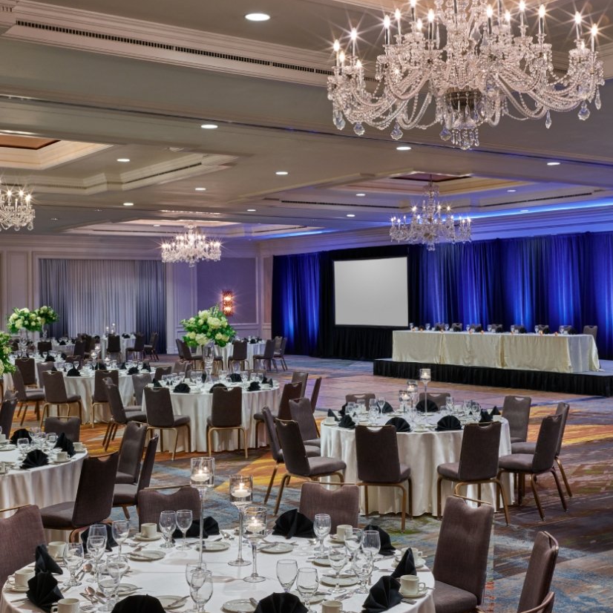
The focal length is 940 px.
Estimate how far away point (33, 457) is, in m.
6.031
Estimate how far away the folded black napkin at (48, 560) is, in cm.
353.1
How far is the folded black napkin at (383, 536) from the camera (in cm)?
384.2
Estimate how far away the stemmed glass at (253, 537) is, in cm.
367.8
